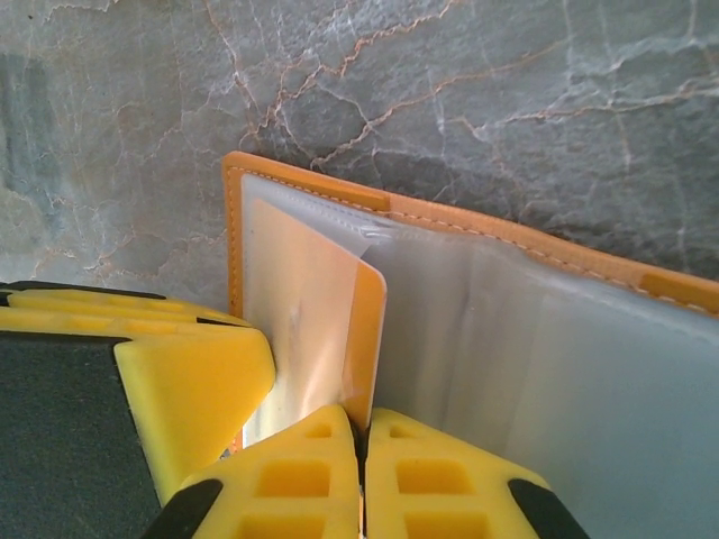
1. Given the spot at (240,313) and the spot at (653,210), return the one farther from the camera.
the spot at (240,313)
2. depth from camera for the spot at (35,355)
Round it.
~3 inches
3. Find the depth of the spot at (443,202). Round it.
~3 inches
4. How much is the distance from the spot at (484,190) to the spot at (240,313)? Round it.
~3 inches
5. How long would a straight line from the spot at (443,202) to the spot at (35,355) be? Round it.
~3 inches
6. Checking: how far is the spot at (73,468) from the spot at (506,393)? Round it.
~3 inches
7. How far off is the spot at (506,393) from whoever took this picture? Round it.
~3 inches
